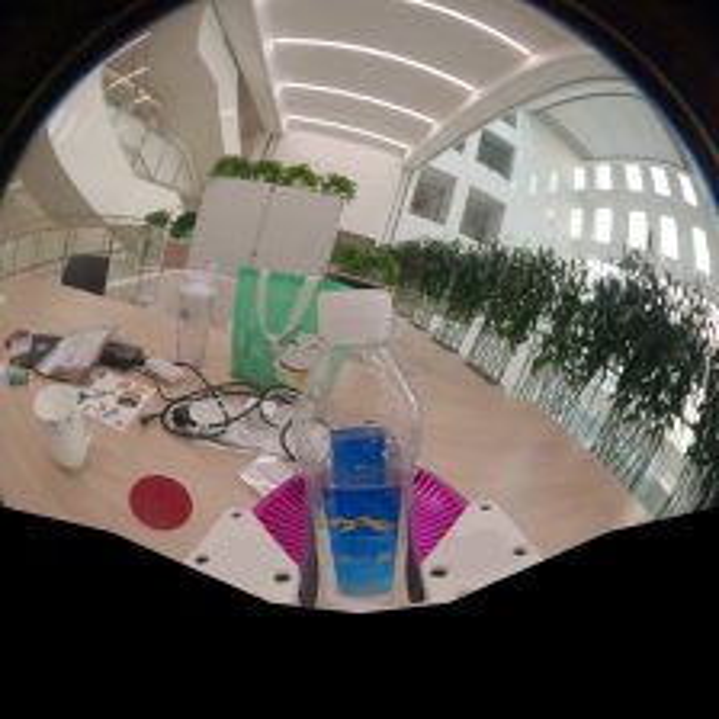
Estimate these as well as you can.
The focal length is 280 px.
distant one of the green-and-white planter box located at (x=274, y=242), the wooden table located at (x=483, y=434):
The green-and-white planter box
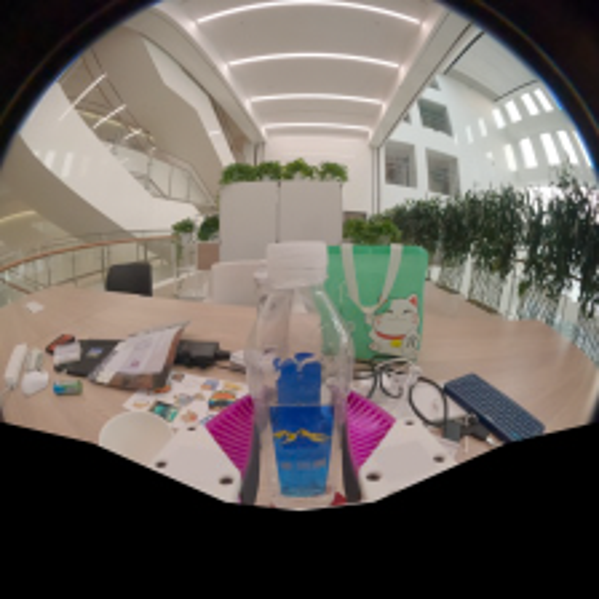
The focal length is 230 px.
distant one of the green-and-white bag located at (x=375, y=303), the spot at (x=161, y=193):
The spot at (x=161, y=193)
